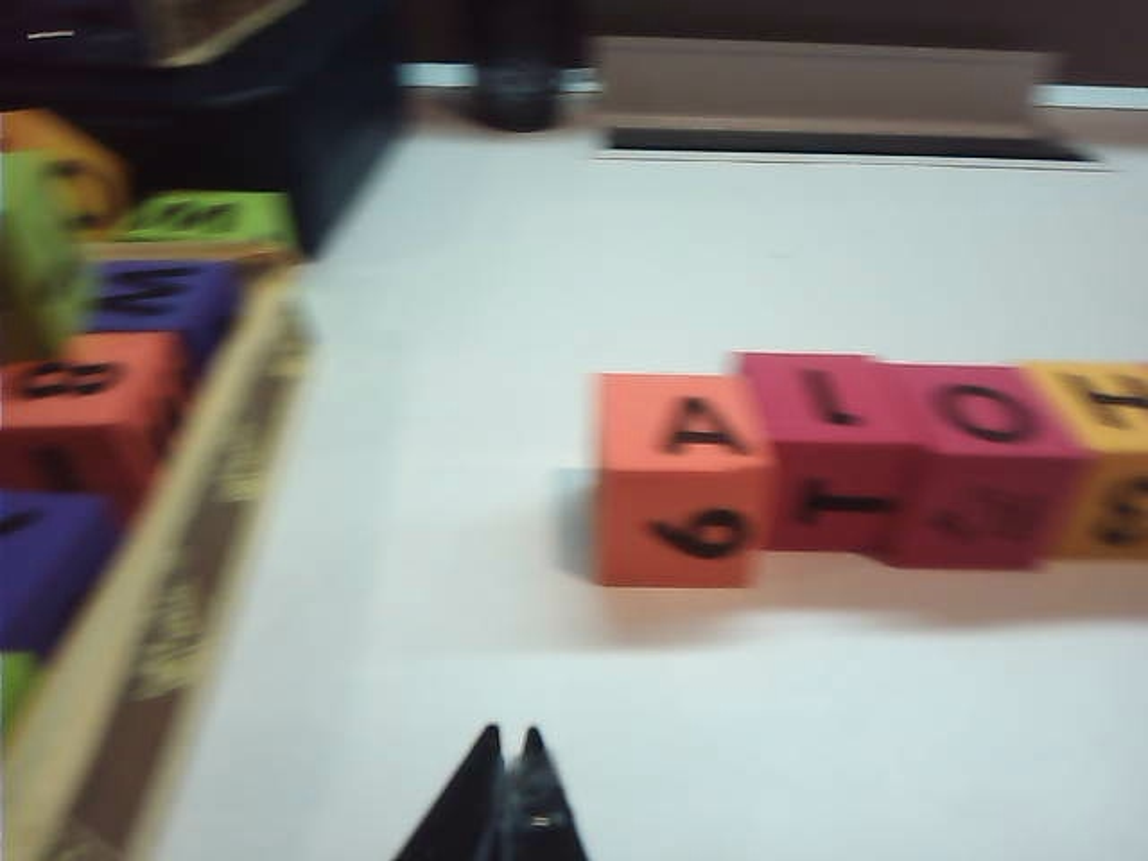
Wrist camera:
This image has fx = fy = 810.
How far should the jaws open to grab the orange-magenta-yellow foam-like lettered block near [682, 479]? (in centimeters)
5.3 cm
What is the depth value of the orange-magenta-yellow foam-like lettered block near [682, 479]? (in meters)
Approximately 0.240 m.
